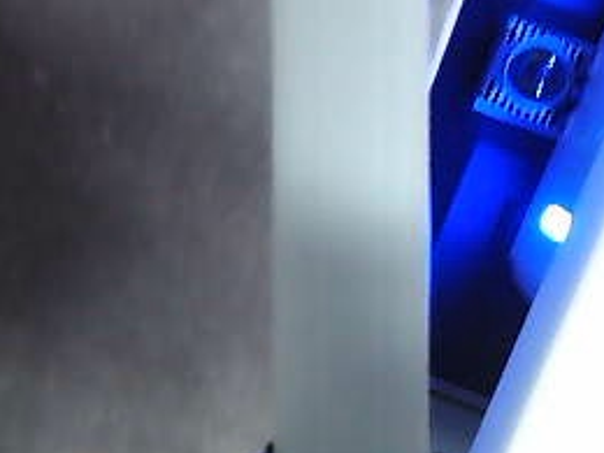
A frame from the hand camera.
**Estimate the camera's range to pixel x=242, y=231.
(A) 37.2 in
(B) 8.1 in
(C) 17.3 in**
B

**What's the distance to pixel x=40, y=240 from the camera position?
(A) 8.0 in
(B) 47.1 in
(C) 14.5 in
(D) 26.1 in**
A

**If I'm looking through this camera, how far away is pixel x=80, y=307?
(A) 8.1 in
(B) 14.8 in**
A

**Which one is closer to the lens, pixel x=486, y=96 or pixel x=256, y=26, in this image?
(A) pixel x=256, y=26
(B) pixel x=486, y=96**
A

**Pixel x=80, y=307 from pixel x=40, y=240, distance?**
0.6 in

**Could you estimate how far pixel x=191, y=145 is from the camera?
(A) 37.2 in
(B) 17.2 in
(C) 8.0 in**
C

